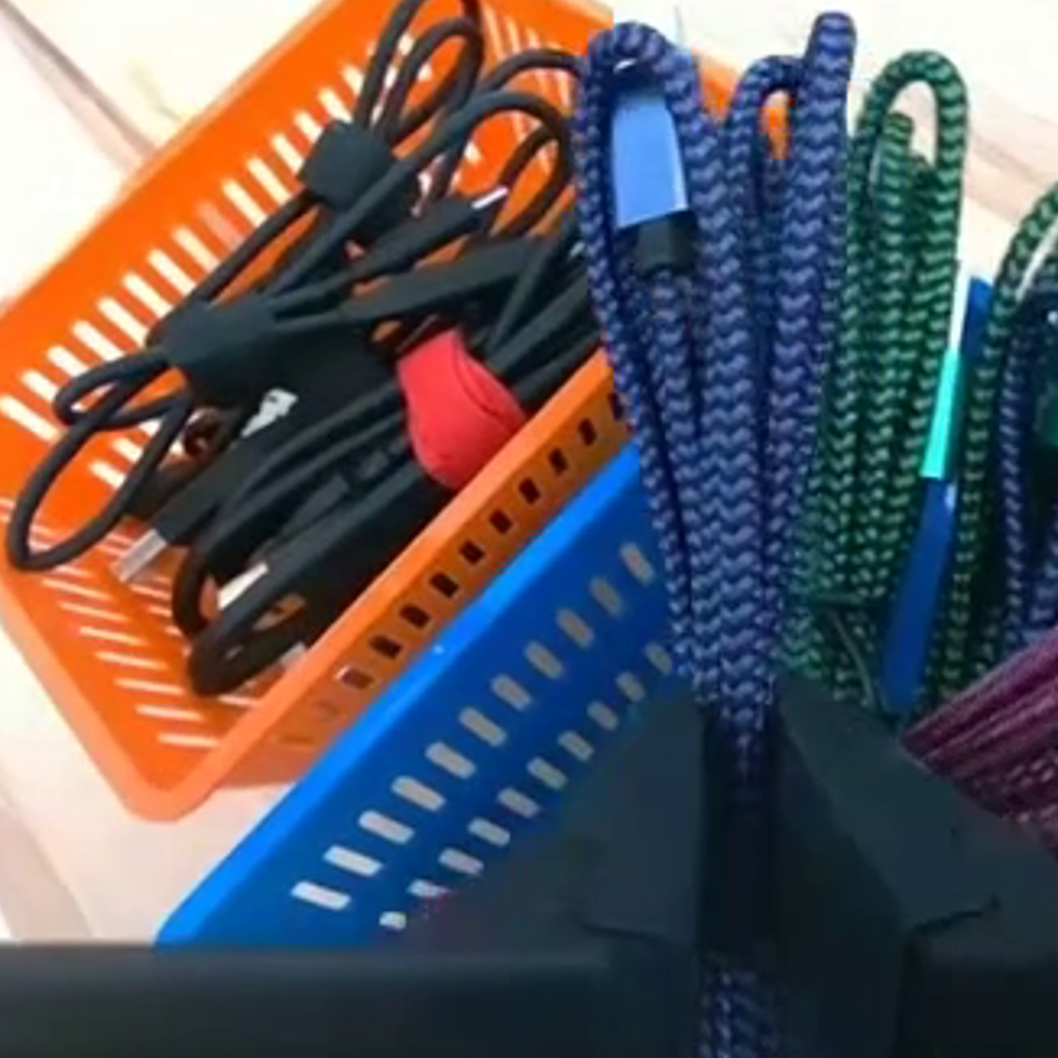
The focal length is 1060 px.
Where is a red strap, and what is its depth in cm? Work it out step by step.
Pixel: (462, 407)
Opposite edges: (409, 441), (488, 374)
Apparent span = √((488 − 409)² + (441 − 374)²) = 104 px
Real span ≈ 1.8 cm
Depth = focal length × real span / apparent span = 1060 × 1.8 / 104 = 18.3 cm
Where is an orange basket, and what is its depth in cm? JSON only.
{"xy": [173, 744], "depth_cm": 16.8}
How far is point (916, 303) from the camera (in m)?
0.126
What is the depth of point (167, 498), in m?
0.209
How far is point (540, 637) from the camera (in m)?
0.160
